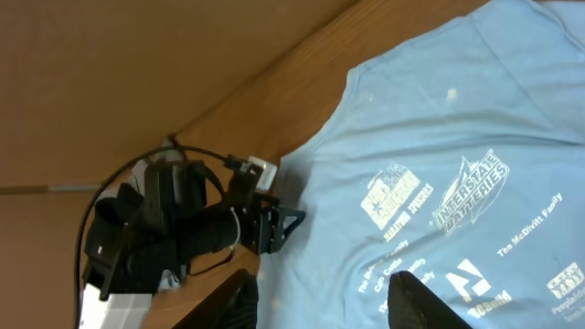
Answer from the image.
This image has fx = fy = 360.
what sideways move puts the gripper in line with the T-shirt at <463, 182>? I need it in cm. Round it. Reply in plain English. Answer: 17 cm right, more or less.
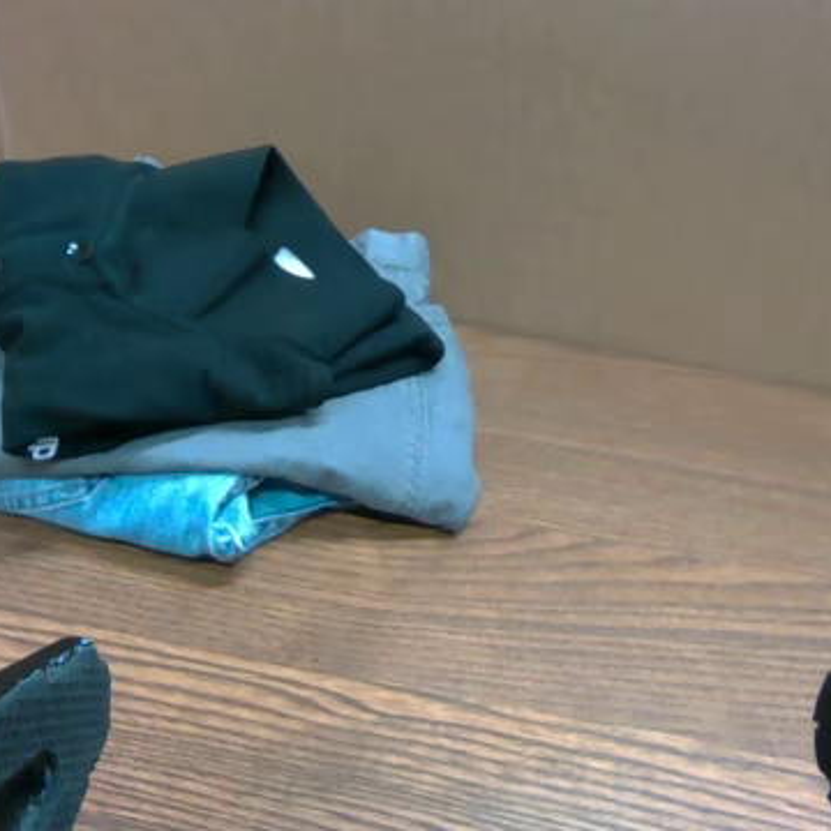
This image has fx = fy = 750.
what sideways move puts the gripper in line with the black garment at <160, 333>? I need it in cm. Round it. Reply in plain English. Answer: 14 cm left, more or less.
